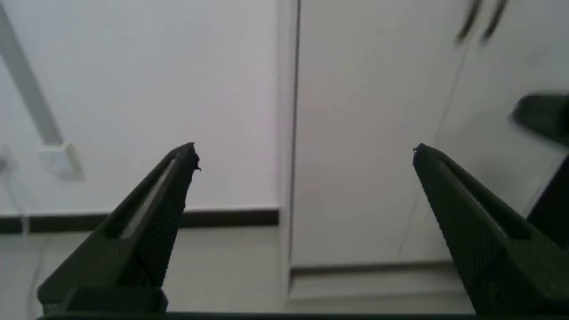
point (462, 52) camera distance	0.335 metres.
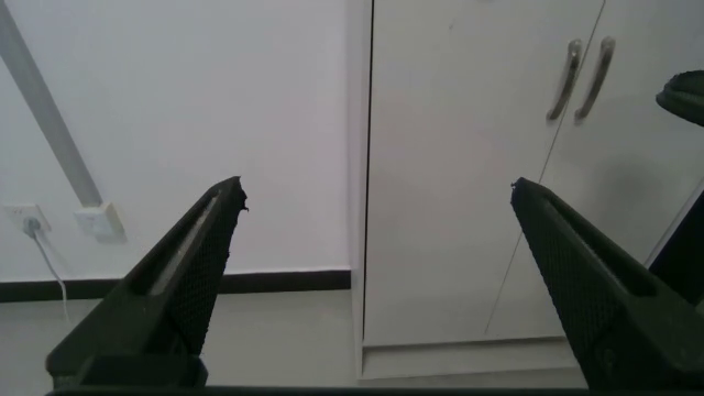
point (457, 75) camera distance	0.331 metres.
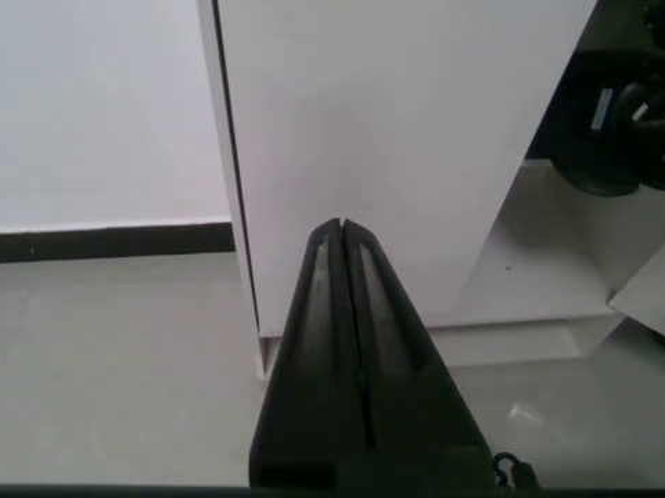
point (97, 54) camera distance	0.432 metres.
